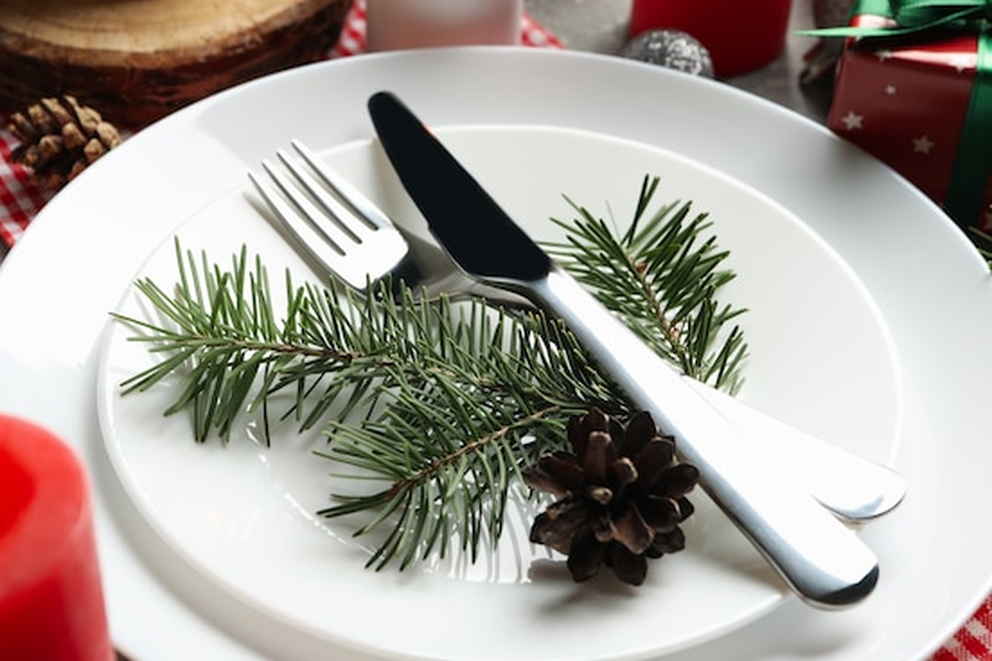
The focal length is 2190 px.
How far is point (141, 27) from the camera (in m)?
0.712
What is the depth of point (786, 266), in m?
0.604
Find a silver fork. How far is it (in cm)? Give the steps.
Position in the image: (434, 275)
Edge pixels: (250, 178), (897, 502)
Size in the image = √((897 - 250)² + (502 - 178)²) = 724 px
Actual size ≈ 20.0 cm
Distance = focal length · actual size / size in the image = 2190 · 20.0 / 724 = 60.5 cm
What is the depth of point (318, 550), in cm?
52.8
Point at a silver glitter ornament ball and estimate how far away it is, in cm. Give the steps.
Position in the image: (671, 51)
Edge pixels: (629, 42), (710, 61)
Size in the image = √((710 - 629)² + (61 - 42)²) = 83 px
Actual size ≈ 2.7 cm
Distance = focal length · actual size / size in the image = 2190 · 2.7 / 83 = 71.2 cm
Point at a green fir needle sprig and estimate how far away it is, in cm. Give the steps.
Position in the image: (434, 372)
Edge pixels: (126, 388), (741, 334)
Size in the image = √((741 - 126)² + (388 - 334)²) = 617 px
Actual size ≈ 15.7 cm
Distance = focal length · actual size / size in the image = 2190 · 15.7 / 617 = 55.7 cm
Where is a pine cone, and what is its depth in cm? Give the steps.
Position in the image: (613, 496)
Edge pixels: (586, 579), (638, 414)
Size in the image = √((638 - 586)² + (579 - 414)²) = 173 px
Actual size ≈ 4.0 cm
Distance = focal length · actual size / size in the image = 2190 · 4.0 / 173 = 50.6 cm
